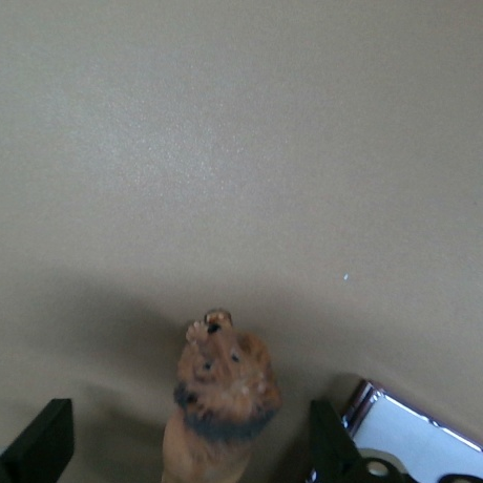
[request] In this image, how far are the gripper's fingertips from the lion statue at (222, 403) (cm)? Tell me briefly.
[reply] Distance from the fingertips to the lion statue at (222, 403): 5.2cm.
